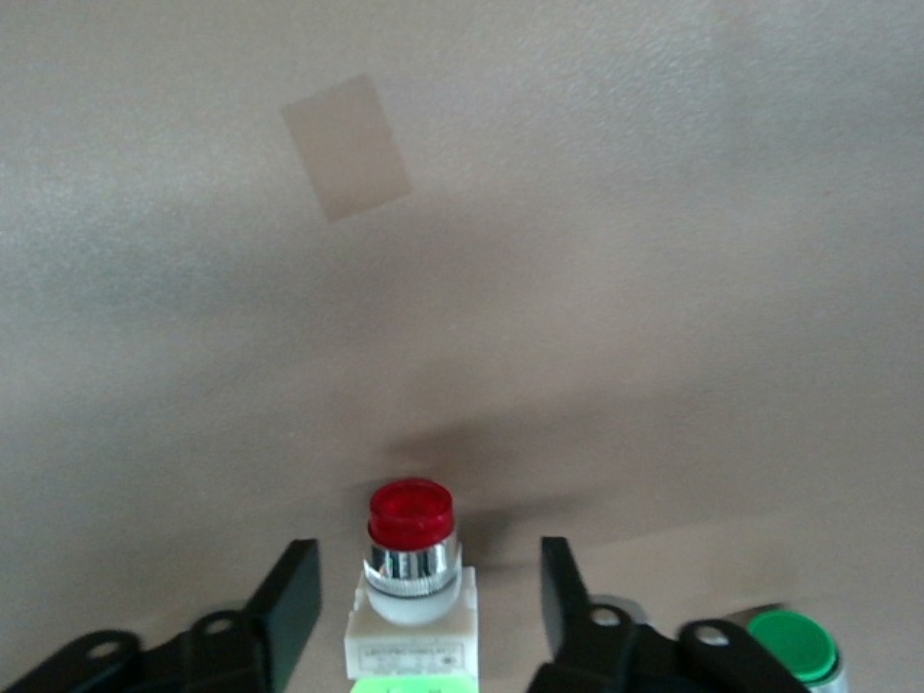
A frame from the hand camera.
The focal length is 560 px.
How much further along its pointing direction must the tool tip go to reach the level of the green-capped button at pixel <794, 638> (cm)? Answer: Approx. 0.5 centimeters.
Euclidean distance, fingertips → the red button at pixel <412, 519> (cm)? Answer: About 2.4 centimeters.
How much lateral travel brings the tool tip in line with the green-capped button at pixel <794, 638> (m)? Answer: 0.112 meters to the right, roughly.
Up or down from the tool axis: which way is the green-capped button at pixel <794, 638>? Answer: The gripper should go down.
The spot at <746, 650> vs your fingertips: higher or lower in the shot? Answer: The spot at <746, 650> is lower in the shot.
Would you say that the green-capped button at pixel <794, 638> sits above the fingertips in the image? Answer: No.
